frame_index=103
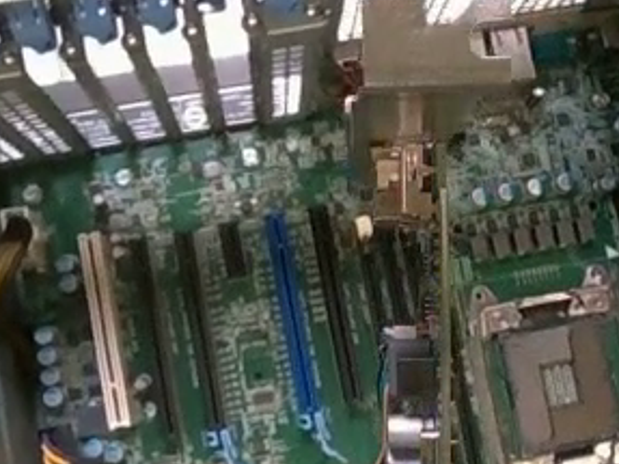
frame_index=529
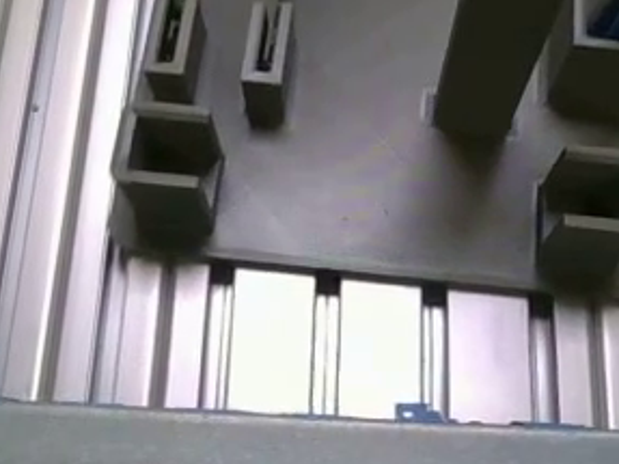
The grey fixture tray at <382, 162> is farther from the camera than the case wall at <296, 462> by 21 centimeters.
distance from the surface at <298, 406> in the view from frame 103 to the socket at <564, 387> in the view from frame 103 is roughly 12 centimeters
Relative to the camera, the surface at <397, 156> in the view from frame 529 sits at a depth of 33 centimeters.
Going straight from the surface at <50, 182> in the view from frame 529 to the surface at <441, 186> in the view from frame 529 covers 15 centimeters.
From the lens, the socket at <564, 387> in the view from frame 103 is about 38 centimeters away.
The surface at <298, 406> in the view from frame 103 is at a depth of 37 centimeters.
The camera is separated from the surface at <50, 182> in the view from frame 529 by 33 centimeters.
